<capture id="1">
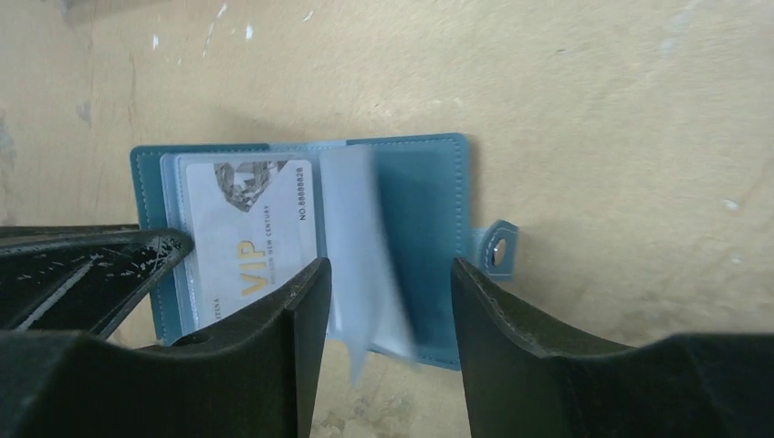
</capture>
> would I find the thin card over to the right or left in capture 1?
left
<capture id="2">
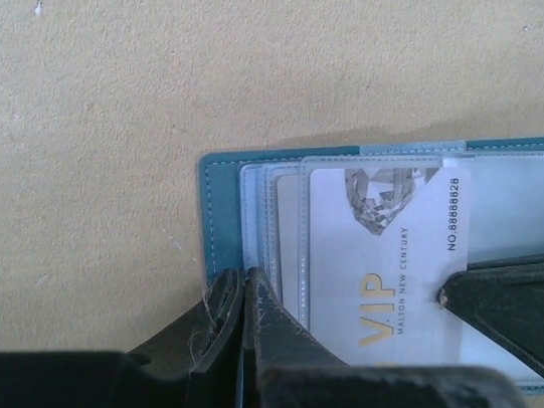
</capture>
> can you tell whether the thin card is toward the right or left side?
right
